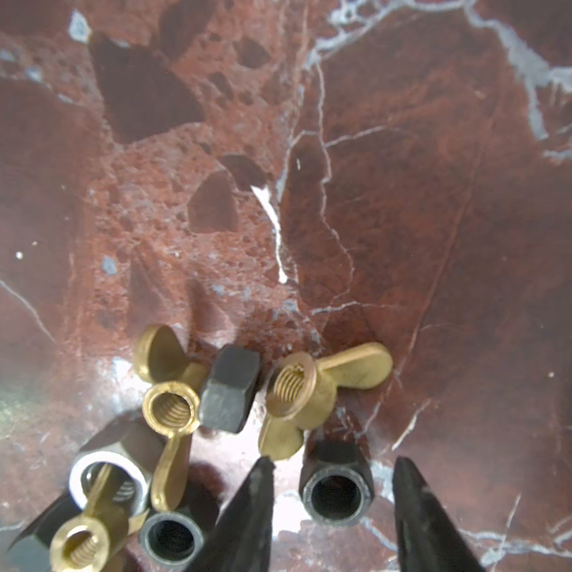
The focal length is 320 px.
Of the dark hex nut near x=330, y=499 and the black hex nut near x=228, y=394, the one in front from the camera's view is the black hex nut.
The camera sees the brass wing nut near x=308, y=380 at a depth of 9 centimetres.
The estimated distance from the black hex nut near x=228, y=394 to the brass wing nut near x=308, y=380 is 2 centimetres.
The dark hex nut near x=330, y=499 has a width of 2 centimetres.
